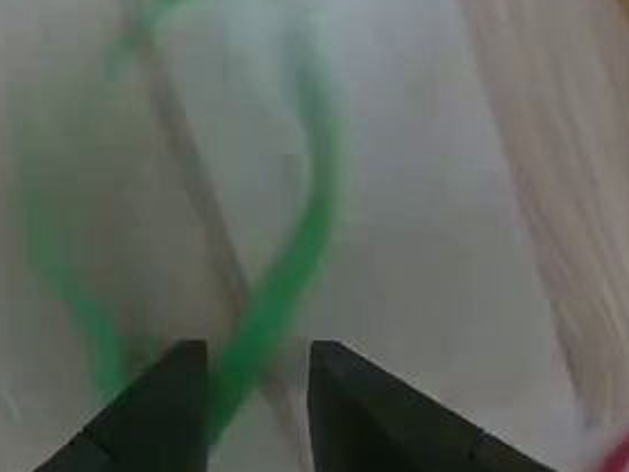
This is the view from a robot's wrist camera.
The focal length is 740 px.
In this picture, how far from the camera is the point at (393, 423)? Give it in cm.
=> 8.0 cm
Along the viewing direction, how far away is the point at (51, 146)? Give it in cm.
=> 10.0 cm
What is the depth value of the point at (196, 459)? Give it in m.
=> 0.080 m
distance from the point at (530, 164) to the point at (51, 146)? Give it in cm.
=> 7.2 cm
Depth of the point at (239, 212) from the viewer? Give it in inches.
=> 4.3 in
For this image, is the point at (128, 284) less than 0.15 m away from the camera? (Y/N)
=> Y
